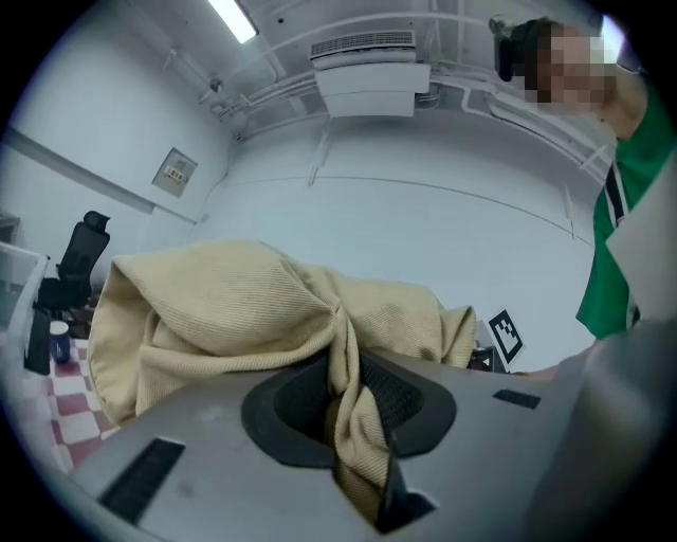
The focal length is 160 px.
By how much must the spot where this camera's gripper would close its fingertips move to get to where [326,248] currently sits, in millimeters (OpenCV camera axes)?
(-136, -231, 1158)

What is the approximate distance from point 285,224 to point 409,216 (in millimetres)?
1094

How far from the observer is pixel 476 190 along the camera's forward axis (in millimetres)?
1007

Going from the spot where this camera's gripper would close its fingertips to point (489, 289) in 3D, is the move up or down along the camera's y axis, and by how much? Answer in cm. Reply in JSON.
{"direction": "down", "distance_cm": 7.7}

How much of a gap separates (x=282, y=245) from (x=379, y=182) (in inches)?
39.74

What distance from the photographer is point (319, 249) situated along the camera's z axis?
1283mm

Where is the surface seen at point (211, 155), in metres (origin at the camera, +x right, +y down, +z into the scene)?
(-1.983, -1.746, 1.699)

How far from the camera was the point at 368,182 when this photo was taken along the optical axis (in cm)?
128.2

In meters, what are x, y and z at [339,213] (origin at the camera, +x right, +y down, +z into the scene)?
(-0.028, -0.480, 1.300)

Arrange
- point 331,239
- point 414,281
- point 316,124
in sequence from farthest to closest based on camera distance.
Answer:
point 316,124, point 331,239, point 414,281

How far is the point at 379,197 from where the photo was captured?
122.9 cm

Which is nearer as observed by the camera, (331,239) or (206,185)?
(331,239)

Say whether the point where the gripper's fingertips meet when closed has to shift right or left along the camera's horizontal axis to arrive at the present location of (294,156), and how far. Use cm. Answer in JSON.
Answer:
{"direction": "left", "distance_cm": 57.0}

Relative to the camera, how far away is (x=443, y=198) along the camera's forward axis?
42.45 inches

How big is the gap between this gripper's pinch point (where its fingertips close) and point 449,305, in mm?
1095

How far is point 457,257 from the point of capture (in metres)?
0.977

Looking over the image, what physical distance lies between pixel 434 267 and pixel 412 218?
399 millimetres

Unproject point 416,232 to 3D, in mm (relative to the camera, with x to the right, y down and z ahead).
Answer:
(538, -279, 1095)

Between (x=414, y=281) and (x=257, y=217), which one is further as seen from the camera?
(x=257, y=217)

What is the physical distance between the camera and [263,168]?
5.688 ft

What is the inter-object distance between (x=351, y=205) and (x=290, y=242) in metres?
0.621

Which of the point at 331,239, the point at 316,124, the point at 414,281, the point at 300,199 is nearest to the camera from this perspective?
the point at 414,281

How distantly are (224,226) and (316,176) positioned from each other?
1316 mm

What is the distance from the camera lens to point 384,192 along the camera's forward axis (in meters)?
1.226

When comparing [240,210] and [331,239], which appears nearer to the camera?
[331,239]

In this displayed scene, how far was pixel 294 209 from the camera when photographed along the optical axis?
4.727 feet

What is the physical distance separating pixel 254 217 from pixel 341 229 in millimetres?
1035
